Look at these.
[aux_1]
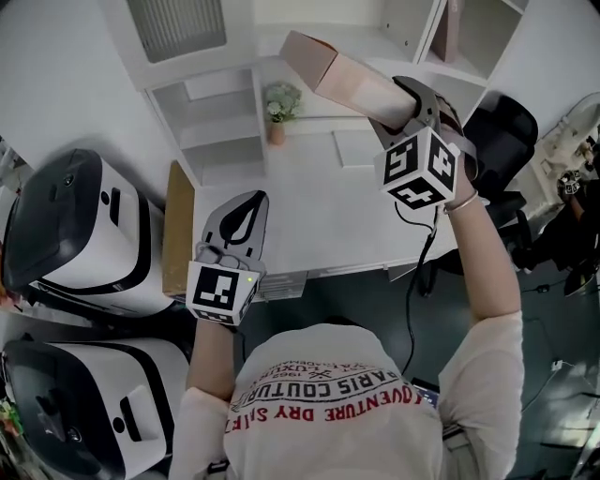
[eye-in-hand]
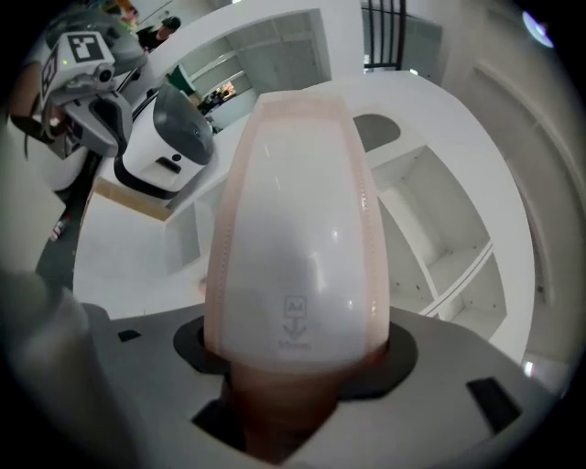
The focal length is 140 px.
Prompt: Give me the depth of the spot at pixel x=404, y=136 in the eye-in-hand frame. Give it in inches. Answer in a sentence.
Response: The spot at pixel x=404, y=136 in the eye-in-hand frame sits about 13 inches away.

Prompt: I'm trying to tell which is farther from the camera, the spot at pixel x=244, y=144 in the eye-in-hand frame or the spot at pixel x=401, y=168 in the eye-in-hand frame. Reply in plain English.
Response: The spot at pixel x=401, y=168 in the eye-in-hand frame, I'd say.

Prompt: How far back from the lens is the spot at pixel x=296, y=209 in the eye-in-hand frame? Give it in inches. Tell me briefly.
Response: 3 inches from the camera.

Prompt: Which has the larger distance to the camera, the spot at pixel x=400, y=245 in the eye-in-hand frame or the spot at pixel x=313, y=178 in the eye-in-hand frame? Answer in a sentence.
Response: The spot at pixel x=400, y=245 in the eye-in-hand frame is farther.

